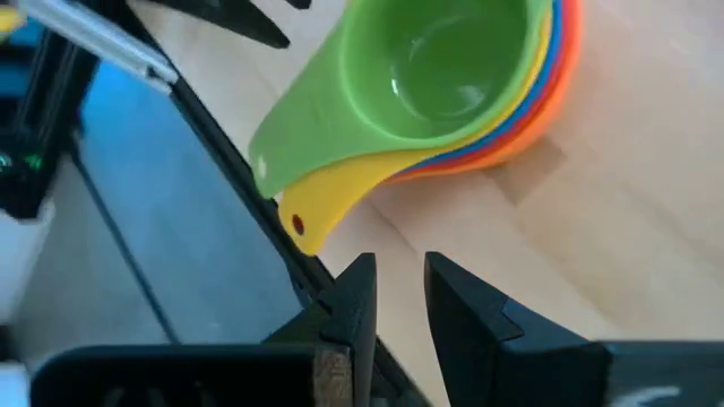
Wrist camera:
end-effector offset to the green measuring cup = Right 0.7 cm, then up 5.3 cm, then forward 5.8 cm.
